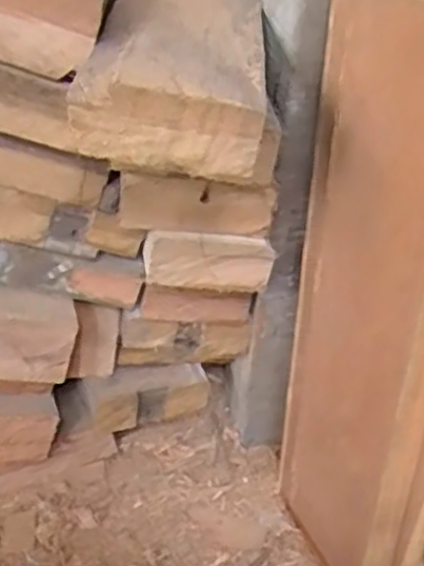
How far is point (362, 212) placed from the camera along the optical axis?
1.866ft

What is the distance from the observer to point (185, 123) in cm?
47.9

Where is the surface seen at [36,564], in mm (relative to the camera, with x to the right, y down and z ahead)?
(-191, 307, 780)

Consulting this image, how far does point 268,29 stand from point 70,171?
0.738 feet

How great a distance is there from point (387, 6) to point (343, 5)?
0.262 ft

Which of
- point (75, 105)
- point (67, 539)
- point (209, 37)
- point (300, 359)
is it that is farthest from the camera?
point (67, 539)

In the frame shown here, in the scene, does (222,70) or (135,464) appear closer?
(222,70)

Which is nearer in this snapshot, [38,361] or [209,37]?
[209,37]

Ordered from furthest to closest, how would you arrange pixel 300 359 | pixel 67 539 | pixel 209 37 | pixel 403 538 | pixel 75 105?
1. pixel 67 539
2. pixel 300 359
3. pixel 403 538
4. pixel 209 37
5. pixel 75 105

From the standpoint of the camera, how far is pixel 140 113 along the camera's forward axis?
47.3 cm

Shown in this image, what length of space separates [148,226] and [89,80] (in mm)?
172

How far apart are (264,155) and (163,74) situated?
0.133m

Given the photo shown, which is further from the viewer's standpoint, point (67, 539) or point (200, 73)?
point (67, 539)

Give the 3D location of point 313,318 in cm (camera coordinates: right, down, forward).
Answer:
(9.5, 3.4, 67.9)

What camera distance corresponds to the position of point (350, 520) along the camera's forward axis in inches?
25.72

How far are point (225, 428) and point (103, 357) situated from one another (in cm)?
19.1

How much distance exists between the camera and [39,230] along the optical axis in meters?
0.656

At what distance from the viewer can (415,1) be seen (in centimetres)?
46.8

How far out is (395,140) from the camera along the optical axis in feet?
1.667

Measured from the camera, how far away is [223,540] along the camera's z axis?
0.790m

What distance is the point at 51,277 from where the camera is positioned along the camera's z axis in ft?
2.264

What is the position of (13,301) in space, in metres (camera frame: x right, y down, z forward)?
(-0.186, 0.018, 0.677)

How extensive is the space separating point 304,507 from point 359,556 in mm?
116
